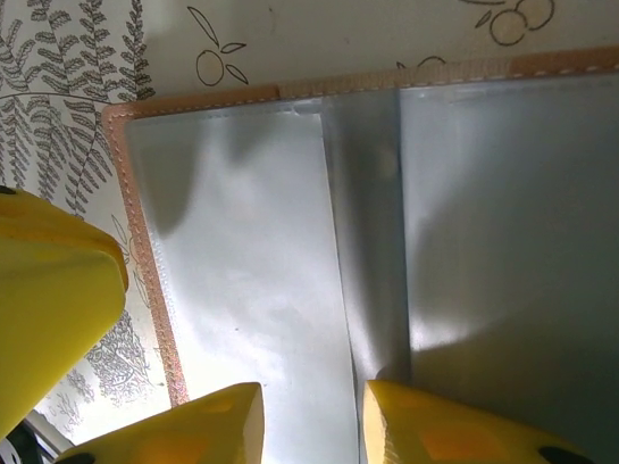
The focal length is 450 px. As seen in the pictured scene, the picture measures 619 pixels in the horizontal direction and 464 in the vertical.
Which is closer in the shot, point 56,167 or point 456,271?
point 456,271

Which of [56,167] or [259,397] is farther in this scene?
[56,167]

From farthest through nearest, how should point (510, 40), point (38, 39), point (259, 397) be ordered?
point (38, 39), point (259, 397), point (510, 40)

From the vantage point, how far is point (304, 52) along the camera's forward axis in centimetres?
8.6

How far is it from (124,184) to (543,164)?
113 mm

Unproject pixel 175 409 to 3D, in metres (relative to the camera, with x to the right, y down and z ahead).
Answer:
(-0.024, 0.031, 0.078)

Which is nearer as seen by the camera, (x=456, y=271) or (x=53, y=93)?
(x=456, y=271)

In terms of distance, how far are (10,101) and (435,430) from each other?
174 mm

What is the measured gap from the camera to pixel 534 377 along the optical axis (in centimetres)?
7.8

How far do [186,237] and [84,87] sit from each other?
0.055 metres

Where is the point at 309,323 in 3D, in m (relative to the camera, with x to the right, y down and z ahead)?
(0.000, 0.022, 0.107)

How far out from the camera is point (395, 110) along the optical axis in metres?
0.077

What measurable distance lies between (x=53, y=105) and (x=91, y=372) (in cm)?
11.6

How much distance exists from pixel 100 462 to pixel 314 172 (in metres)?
0.061

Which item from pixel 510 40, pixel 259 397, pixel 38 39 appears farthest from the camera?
pixel 38 39

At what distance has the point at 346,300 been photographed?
97mm

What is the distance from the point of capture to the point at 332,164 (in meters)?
0.088

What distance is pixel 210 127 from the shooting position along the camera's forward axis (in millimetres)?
104

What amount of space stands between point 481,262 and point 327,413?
0.200 feet

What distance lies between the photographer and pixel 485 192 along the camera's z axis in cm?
7.3

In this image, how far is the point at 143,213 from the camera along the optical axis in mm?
132

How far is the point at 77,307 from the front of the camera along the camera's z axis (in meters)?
0.091

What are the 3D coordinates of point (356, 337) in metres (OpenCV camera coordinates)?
(0.010, 0.023, 0.099)
